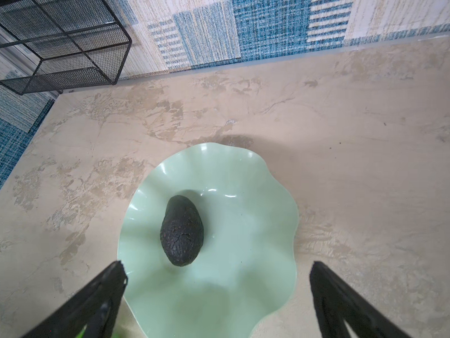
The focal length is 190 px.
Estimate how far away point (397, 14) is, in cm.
33.5
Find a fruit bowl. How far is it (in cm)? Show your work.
Pixel: (212, 298)
Edges: (119, 240), (293, 240)
Size in the image = 293 - 119 = 174 px
Real size ~ 21.8 cm
Distance from the camera = focal length * real size / size in the image = 190 * 21.8 / 174 = 23.8 cm
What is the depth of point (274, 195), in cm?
22.1
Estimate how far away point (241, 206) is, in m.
0.283
